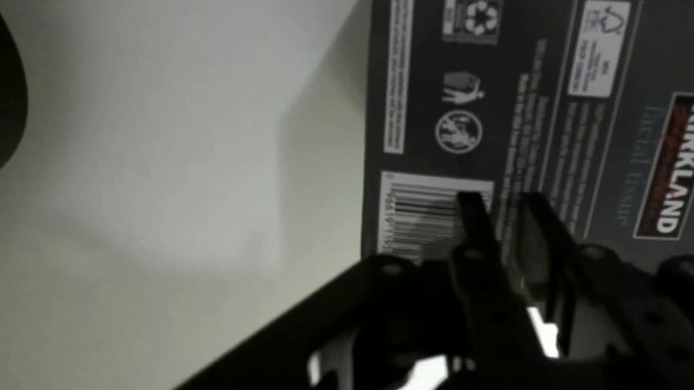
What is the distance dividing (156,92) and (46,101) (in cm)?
6.8

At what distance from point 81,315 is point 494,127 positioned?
359 millimetres

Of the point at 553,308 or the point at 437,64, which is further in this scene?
the point at 437,64

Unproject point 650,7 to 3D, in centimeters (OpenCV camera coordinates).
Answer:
(8.3, -5.1, 14.8)

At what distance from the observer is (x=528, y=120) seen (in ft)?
0.552

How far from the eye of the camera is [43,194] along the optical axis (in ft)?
1.234

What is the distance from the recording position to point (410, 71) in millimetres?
166

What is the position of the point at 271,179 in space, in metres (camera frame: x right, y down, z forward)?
(-0.044, -0.010, 0.343)

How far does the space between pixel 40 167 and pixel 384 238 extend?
264mm

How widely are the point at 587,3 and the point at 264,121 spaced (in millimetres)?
208

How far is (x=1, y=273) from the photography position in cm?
41.6

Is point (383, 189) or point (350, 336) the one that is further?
point (383, 189)

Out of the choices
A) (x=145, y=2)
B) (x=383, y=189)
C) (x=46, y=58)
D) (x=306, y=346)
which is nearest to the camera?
(x=306, y=346)

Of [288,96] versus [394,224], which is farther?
[288,96]

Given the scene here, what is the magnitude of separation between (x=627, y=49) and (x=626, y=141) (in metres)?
0.028

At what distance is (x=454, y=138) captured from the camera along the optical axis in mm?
175

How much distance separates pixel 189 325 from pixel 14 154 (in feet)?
0.513

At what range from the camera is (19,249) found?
1.319 ft

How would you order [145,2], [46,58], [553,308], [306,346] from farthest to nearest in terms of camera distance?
1. [46,58]
2. [145,2]
3. [553,308]
4. [306,346]

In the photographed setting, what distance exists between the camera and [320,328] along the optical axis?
0.339 ft

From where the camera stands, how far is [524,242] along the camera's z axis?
6.67 inches

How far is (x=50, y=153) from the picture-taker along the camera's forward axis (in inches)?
14.16

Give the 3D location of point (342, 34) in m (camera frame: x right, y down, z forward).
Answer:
(-0.002, -0.083, 0.293)
